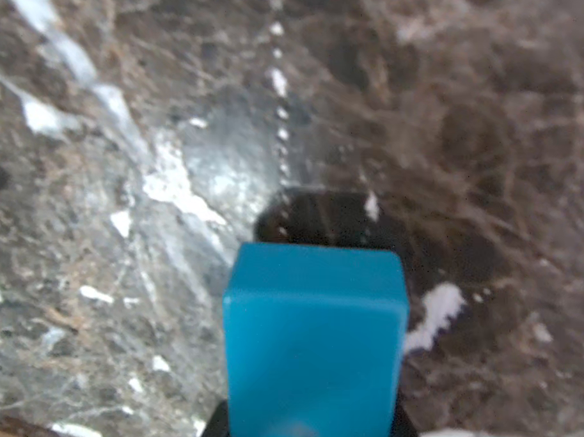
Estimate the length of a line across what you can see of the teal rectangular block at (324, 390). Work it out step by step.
Actual size ≈ 2.9 cm
Edge pixels: (228, 384), (395, 396)
Apparent size = √((395 - 228)² + (396 - 384)²) = 167 px
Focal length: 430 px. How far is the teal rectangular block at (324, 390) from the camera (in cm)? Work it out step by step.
Distance = focal length × actual size / apparent size = 430 × 2.9 / 167 = 7.5 cm
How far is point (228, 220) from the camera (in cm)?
8.4
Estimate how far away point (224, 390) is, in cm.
10.4
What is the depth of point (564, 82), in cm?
6.4
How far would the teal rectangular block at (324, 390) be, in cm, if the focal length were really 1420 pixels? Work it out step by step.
Distance = focal length × actual size / apparent size = 1420 × 2.9 / 167 = 24.7 cm
